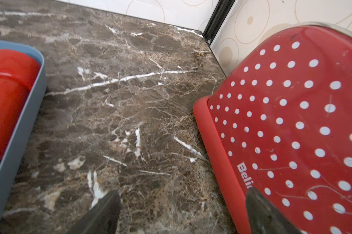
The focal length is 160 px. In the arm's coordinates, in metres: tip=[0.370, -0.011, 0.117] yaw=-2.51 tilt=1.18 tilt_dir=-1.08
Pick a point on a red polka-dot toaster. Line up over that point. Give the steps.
Red polka-dot toaster: pixel (309, 127)
Spot straight below the gripper: (151, 219)
Gap right in the picture: about 0.101 m
Gap up in the picture: about 0.052 m
Picture right, in the arm's axes = (cos(yaw), sin(yaw)) = (cos(-2.51), sin(-2.51)) = (-0.807, -0.590)
Picture up, in the arm's axes = (-sin(yaw), cos(yaw)) = (0.590, -0.807)
Move = gap right * picture right + gap up * picture up = 0.101 * (-0.807, -0.590) + 0.052 * (0.590, -0.807) = (-0.051, -0.102) m
New position = tip + move = (0.370, -0.011) + (-0.051, -0.102) = (0.319, -0.113) m
Length of the move = sqrt((-0.051)^2 + (-0.102)^2) = 0.114 m
Lined up before the move (within 0.02 m)? 0.114 >= 0.02, so no
